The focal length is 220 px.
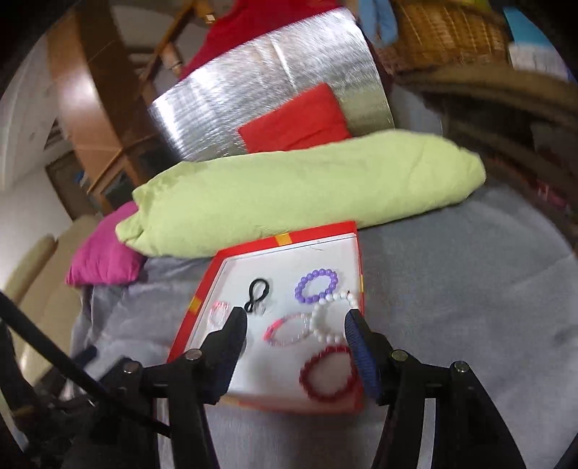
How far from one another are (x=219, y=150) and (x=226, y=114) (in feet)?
0.576

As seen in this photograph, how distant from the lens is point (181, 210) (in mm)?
412

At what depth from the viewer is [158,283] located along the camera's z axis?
1.748 ft

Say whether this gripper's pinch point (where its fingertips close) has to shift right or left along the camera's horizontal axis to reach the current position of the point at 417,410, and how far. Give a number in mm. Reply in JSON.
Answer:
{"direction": "right", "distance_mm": 37}

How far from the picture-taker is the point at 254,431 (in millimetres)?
176

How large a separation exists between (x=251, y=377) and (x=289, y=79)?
94.1 cm

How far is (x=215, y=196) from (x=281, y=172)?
0.129 metres

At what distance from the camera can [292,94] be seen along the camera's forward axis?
71.4 cm

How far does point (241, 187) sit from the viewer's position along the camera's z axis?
369 mm

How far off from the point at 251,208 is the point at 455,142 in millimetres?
911

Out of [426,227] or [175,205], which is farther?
[175,205]

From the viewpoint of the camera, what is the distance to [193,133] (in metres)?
0.845

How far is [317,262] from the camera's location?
0.331 meters

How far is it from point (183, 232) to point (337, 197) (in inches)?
12.38

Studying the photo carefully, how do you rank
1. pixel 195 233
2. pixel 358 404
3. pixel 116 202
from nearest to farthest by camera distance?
pixel 358 404, pixel 195 233, pixel 116 202

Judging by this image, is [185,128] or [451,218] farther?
[185,128]

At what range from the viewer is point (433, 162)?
26.8 centimetres

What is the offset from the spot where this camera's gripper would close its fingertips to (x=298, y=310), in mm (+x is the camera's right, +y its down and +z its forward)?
(6, 36, 148)

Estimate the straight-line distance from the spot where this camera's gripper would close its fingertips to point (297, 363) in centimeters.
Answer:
12.5

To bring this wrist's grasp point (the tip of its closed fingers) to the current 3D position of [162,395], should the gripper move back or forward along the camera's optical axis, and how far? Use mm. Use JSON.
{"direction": "back", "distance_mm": 68}

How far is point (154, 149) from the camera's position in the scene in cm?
85.6

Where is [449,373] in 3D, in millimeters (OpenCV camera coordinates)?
(61, 47, 61)

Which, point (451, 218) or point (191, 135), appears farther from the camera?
point (191, 135)

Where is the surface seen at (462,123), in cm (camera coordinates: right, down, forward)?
(66.6, -51.4, 56.3)

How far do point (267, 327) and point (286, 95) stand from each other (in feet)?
2.798

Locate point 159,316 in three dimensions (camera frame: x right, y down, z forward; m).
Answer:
(-0.291, 0.135, 0.408)

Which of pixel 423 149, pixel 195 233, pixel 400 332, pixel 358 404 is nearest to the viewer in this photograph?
pixel 358 404
